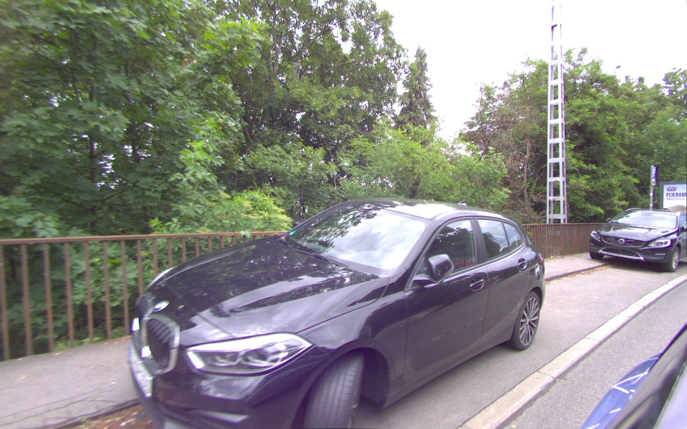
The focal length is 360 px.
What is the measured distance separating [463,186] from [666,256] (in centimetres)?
539

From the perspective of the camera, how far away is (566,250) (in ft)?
36.0

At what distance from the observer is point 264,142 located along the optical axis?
13428 millimetres

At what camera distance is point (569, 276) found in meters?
7.47

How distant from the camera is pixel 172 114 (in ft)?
17.1

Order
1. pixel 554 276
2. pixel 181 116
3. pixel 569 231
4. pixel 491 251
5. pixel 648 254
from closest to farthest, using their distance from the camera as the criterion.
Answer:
pixel 491 251 < pixel 181 116 < pixel 554 276 < pixel 648 254 < pixel 569 231

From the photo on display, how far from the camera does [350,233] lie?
3.99m

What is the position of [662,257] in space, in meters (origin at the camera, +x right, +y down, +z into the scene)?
(7.97, 1.11, 8.75)

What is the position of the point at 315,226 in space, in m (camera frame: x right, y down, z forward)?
(-0.24, 0.15, 3.49)

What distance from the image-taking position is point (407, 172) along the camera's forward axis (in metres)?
11.8

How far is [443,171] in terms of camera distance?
10.9m

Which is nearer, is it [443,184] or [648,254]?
[648,254]

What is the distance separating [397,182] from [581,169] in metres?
12.3

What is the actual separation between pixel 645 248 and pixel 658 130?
14.6m

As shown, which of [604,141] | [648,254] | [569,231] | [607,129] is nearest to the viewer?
[648,254]

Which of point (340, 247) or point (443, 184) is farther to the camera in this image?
point (443, 184)

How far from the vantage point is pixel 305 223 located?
3.54m

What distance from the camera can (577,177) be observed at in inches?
593

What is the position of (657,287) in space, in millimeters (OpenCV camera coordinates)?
(6054, 1411, 6757)

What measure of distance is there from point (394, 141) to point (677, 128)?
60.4 ft

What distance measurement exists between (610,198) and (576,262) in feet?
36.3

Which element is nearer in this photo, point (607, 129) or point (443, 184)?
point (443, 184)

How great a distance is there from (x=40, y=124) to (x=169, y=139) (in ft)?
5.59
